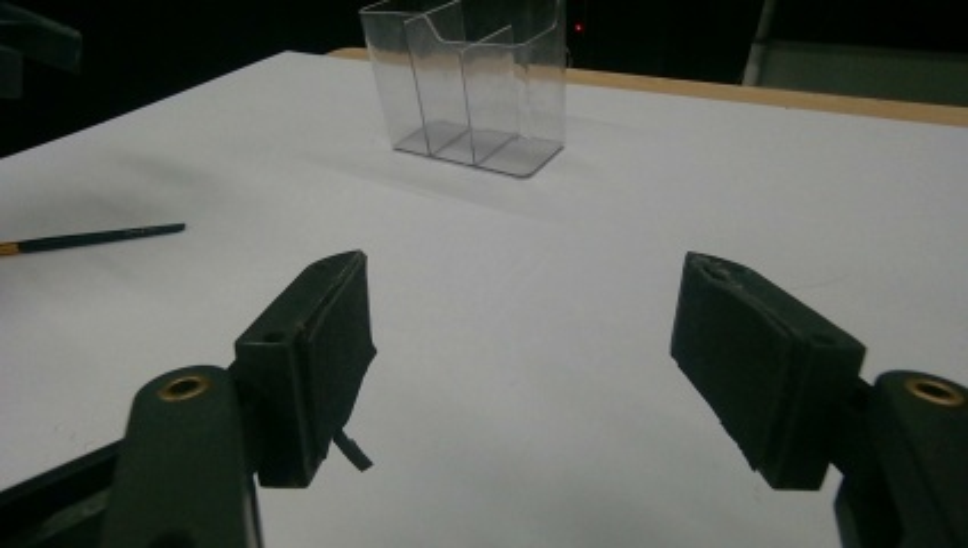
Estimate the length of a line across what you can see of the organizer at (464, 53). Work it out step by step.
Actual size ≈ 13.3 cm
Edge pixels: (377, 89), (562, 89)
Apparent size = 562 - 377 = 185 px
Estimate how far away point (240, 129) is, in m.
0.464
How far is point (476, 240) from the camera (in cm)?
28.6
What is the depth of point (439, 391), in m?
0.206
